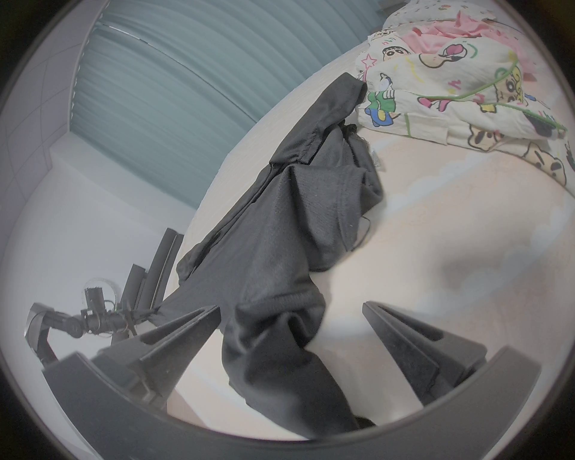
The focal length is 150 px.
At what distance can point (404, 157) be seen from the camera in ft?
0.36

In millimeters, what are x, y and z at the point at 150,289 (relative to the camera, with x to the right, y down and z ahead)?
(-1585, 684, 1370)

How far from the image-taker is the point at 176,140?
1.35 metres

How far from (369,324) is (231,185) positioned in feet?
1.65

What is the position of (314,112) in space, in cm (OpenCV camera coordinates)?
(3.4, -14.9, 16.7)

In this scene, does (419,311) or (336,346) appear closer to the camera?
(419,311)

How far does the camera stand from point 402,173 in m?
0.11

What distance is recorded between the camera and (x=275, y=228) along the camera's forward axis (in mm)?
104

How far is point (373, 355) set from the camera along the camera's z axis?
69 millimetres

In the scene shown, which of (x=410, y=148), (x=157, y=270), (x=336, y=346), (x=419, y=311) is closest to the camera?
(x=419, y=311)

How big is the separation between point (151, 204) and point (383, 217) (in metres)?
2.57

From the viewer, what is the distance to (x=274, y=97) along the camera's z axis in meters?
1.11

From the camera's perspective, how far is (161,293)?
1.45 m

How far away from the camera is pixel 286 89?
41.59 inches

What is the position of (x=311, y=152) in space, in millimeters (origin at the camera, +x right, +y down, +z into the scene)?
(30, -94, 176)

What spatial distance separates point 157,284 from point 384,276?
2.19 m

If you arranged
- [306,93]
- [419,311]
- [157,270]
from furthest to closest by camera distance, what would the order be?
[157,270], [306,93], [419,311]

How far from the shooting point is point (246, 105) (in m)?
1.16

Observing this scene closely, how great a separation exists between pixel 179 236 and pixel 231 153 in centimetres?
148.6

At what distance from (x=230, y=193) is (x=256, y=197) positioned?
213mm

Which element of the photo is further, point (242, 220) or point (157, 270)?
point (157, 270)

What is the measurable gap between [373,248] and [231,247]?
0.700ft
